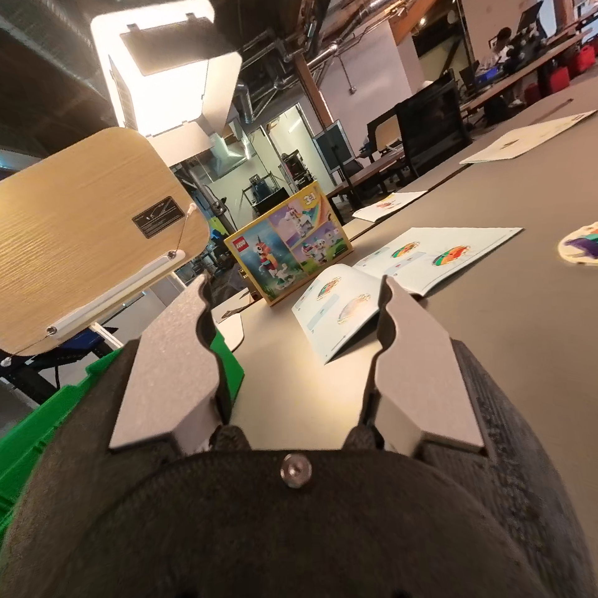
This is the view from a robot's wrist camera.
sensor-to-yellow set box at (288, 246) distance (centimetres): 44
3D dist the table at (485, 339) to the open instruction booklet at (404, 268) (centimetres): 15
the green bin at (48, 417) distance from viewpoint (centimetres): 28
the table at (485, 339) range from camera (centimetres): 17
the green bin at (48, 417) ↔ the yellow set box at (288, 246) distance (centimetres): 38
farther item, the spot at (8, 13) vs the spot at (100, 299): spot at (8, 13)
